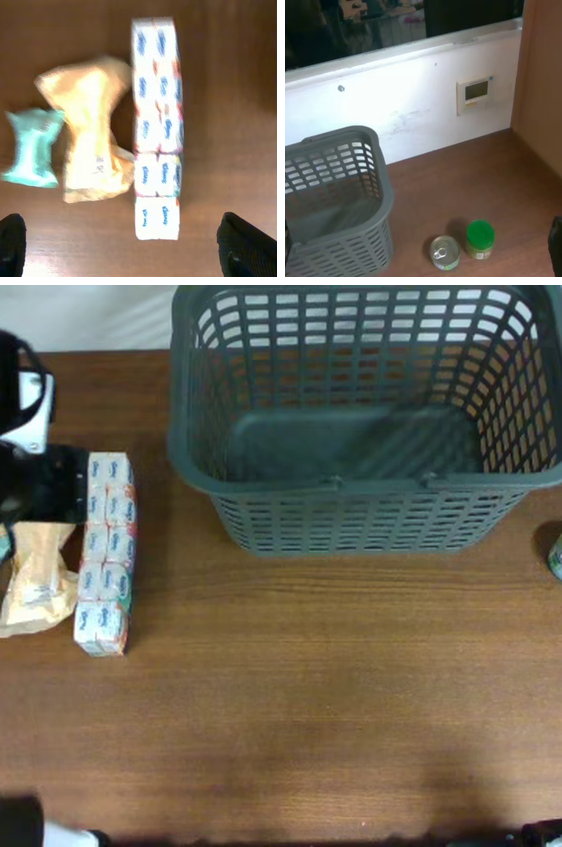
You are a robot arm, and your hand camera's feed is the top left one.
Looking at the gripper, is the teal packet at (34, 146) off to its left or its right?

Left

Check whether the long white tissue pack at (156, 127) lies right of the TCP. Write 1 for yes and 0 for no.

1

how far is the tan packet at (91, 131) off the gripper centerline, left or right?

6.0 centimetres left

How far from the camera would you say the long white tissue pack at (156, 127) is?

32.3 centimetres

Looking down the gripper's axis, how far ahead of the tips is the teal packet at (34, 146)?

25.7 centimetres

